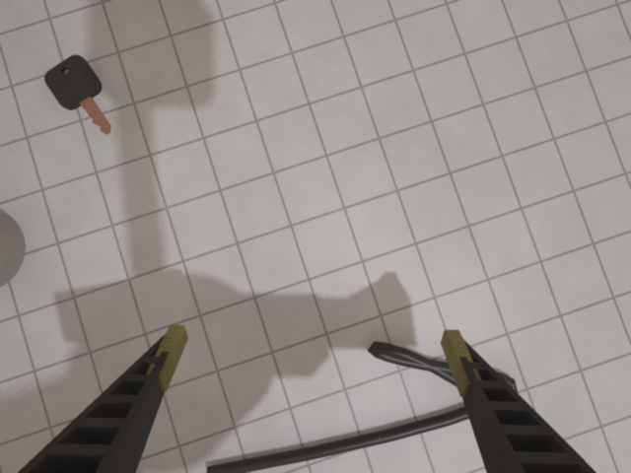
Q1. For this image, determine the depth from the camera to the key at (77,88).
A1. Around 19.3 centimetres.

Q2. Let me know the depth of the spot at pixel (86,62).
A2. I'd say 19.4 centimetres.

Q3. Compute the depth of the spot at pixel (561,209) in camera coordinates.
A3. That's 19.4 centimetres.

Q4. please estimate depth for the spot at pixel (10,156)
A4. Maybe 19.4 centimetres.

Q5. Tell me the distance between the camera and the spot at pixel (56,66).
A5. The spot at pixel (56,66) sits about 19.4 centimetres away.

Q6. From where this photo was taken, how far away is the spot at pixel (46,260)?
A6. Looks like 19.1 centimetres.

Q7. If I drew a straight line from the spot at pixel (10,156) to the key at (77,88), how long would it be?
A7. Just about 5.3 centimetres.

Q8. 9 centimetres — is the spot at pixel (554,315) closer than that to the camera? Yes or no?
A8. No

